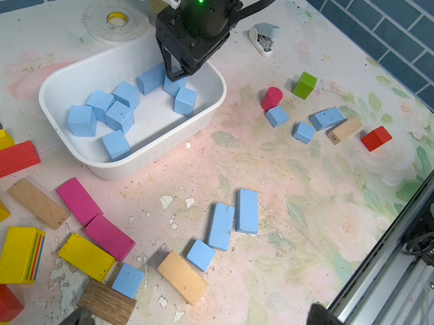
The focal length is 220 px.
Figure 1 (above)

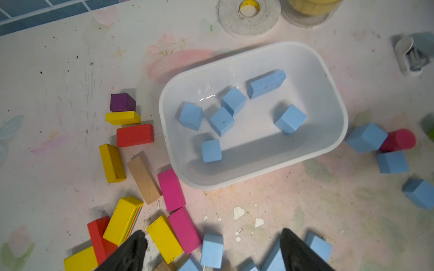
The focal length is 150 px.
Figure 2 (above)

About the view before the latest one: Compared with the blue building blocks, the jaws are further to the right in the image.
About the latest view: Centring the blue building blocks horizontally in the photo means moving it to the left.
